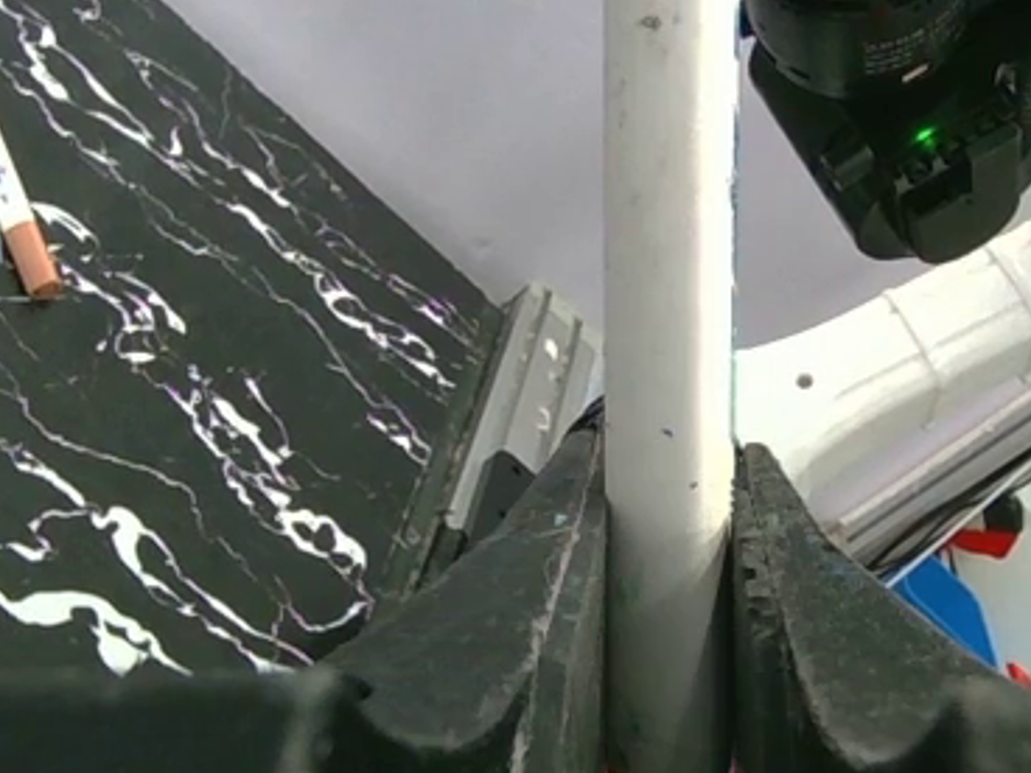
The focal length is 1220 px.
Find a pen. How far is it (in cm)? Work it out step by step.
Position in the image: (670, 141)
Edges: (603, 249), (732, 249)
Span in the image = 732 − 603 = 129 px
Real span ≈ 1.2 cm
Distance from the camera = focal length × real span ÷ span in the image = 1220 × 1.2 ÷ 129 = 11.3 cm
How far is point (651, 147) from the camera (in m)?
0.107
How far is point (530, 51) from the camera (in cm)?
72.2
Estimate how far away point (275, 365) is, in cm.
54.8
